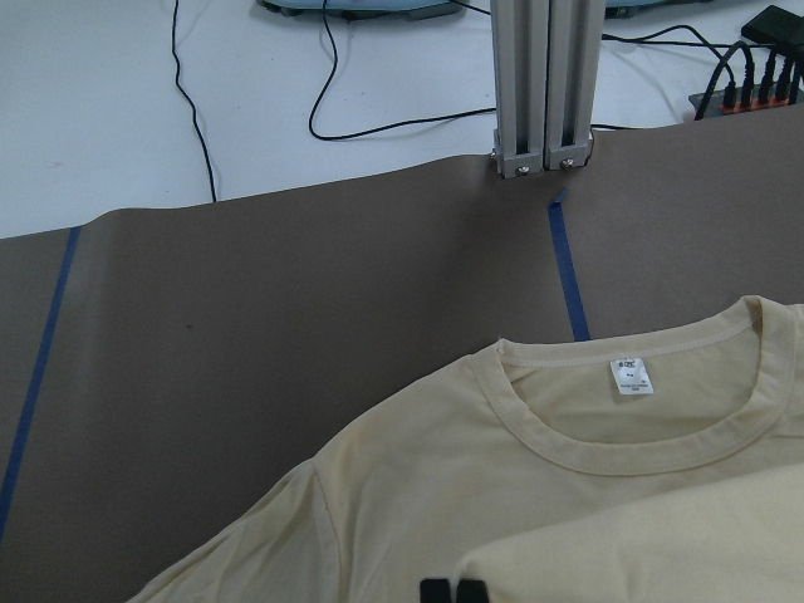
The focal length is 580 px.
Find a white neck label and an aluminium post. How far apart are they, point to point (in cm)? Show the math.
White neck label: at (631, 374), depth ≈ 35.4 cm
Aluminium post: at (543, 82), depth ≈ 36.8 cm
Gap in the image plane ≈ 19.0 cm
Depth gap = 36.8 - 35.4 = 1.4 cm
Total distance = √(gap in the image plane² + depth gap²) = √(19.0² + 1.4²) = 19.1 cm
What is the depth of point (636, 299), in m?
0.379
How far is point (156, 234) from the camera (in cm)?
48.3
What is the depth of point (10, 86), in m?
0.814
